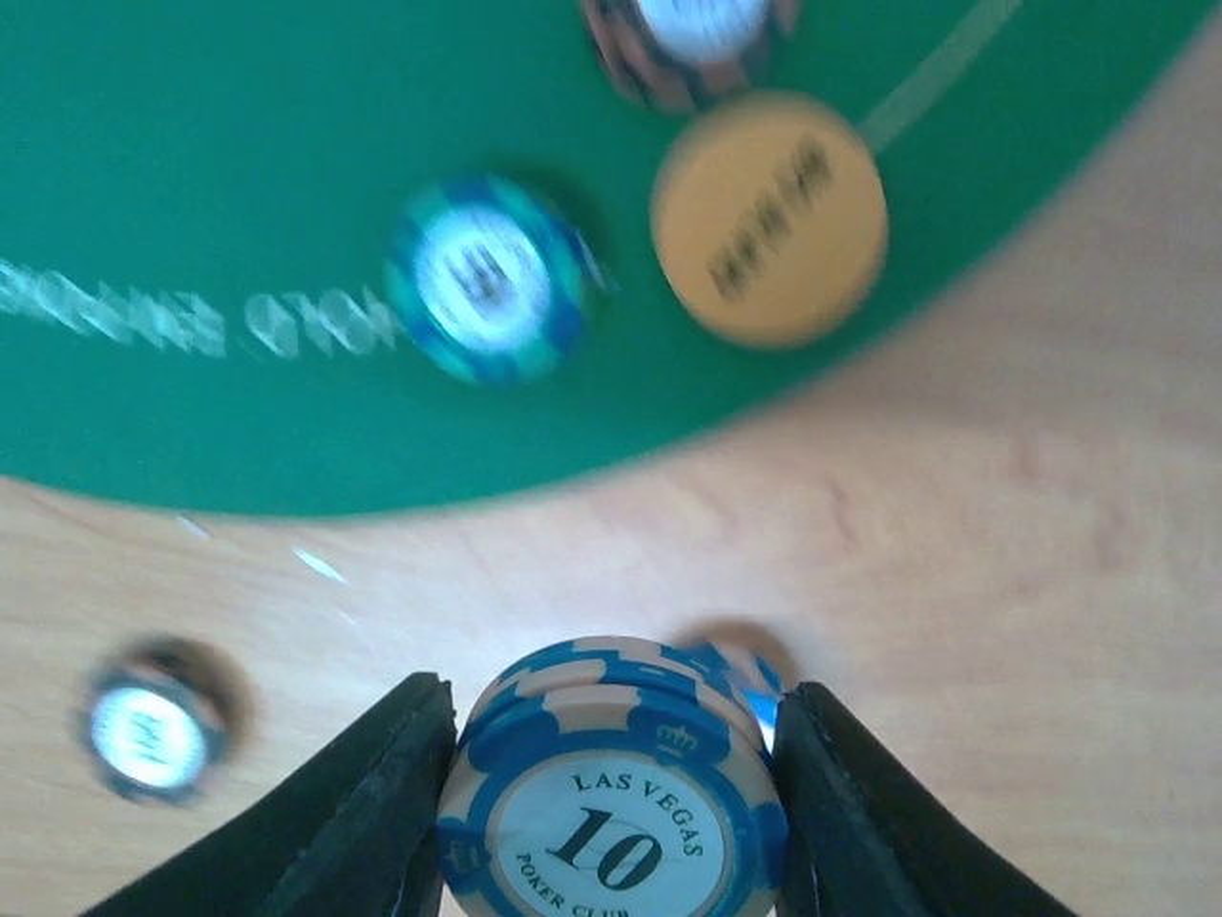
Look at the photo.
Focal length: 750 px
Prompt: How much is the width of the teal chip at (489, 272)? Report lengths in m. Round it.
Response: approx. 0.05 m

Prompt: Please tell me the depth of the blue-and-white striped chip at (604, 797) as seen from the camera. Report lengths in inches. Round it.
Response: approx. 3 in

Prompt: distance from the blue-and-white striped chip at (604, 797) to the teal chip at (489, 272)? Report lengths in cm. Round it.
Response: approx. 11 cm

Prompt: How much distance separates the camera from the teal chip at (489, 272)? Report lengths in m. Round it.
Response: approx. 0.16 m

